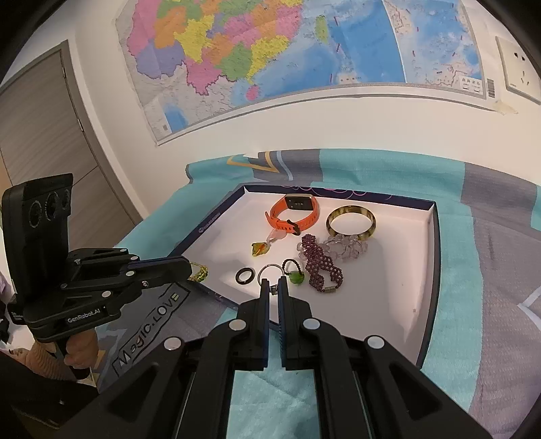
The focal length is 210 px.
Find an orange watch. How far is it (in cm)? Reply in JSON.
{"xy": [299, 202], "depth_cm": 28.6}
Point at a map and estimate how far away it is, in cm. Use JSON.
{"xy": [188, 73], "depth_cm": 36.2}
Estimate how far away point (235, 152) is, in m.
0.474
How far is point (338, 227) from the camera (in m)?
0.246
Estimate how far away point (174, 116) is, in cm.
49.5
